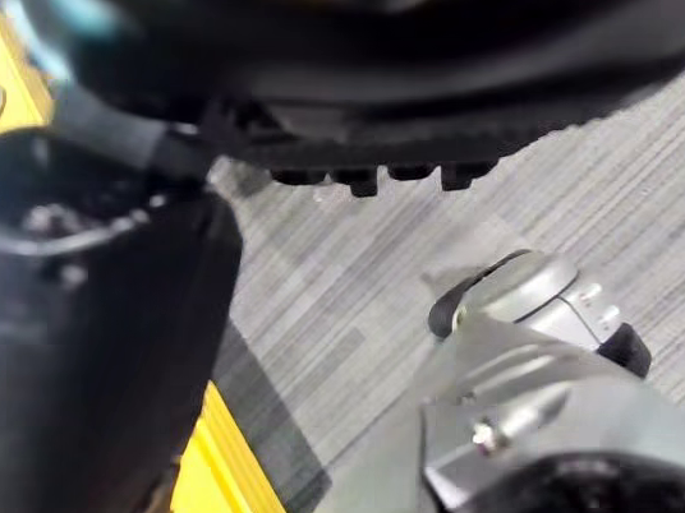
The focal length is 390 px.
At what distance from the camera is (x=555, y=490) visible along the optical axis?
66 millimetres

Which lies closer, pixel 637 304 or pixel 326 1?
pixel 326 1

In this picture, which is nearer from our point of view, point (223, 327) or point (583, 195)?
point (223, 327)

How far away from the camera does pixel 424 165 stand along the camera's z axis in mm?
80

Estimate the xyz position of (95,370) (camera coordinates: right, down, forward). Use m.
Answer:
(-0.028, 0.013, 0.044)

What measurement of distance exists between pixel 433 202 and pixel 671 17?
594 millimetres

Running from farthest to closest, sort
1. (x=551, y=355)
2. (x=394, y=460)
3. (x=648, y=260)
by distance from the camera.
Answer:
(x=648, y=260) → (x=551, y=355) → (x=394, y=460)

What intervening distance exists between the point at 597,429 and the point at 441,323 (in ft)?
1.736

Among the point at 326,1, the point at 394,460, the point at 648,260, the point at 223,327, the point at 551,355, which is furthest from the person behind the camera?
the point at 648,260

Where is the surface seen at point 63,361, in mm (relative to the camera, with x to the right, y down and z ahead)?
(-30, 11, 41)

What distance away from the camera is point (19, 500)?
0.140 feet

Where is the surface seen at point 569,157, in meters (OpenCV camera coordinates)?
(0.333, -0.145, 0.563)

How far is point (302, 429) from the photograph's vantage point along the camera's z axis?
681mm

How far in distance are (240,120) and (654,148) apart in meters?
0.666

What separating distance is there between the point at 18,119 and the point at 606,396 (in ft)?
2.973

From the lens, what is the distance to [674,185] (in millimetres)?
518

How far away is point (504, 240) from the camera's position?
0.587 metres

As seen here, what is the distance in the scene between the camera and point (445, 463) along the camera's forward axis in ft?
0.262

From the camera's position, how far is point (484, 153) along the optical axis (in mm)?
71

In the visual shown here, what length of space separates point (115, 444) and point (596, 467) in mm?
76

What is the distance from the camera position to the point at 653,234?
1.714 ft

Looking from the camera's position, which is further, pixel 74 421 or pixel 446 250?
pixel 446 250

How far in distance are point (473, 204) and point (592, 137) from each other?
0.187 m
